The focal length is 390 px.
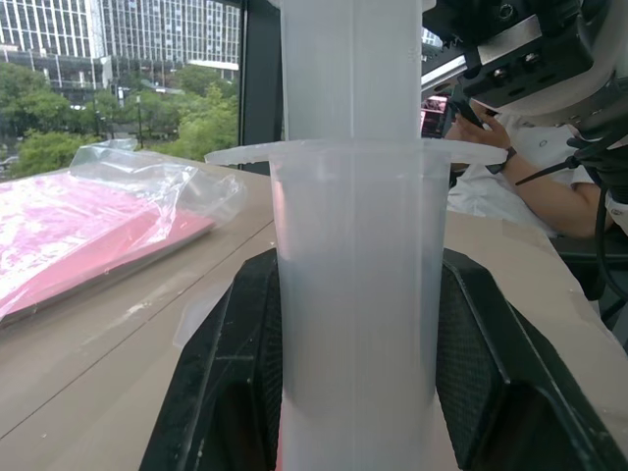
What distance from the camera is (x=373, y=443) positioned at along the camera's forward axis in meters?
0.080

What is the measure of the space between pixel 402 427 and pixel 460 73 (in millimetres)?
114

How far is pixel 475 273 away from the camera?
7.6cm

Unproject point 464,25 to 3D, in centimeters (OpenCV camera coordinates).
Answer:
(4.8, -6.9, 12.4)

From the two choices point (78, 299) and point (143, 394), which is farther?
point (78, 299)

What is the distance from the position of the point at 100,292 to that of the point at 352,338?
0.966 ft

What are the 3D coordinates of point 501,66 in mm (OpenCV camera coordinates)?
(59, -55, 123)

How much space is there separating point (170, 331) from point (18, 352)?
90mm

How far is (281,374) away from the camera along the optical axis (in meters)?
0.081

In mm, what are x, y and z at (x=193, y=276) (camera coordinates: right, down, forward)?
(-113, 36, 352)

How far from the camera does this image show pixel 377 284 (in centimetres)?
7.2

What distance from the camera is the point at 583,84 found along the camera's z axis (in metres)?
0.143

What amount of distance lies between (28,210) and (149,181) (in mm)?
132

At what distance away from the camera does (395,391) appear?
77 mm

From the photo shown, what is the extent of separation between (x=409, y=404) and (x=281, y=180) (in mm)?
53

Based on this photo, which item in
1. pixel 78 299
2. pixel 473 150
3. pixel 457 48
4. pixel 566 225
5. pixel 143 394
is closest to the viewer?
pixel 473 150

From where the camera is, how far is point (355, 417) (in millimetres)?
79

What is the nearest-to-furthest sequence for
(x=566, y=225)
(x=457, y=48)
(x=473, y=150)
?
1. (x=473, y=150)
2. (x=457, y=48)
3. (x=566, y=225)

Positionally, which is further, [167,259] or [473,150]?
[167,259]

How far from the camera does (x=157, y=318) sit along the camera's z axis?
0.949ft

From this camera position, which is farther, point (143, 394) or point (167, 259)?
point (167, 259)

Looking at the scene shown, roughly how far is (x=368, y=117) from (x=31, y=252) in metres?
0.327

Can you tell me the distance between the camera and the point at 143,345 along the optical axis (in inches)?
10.16
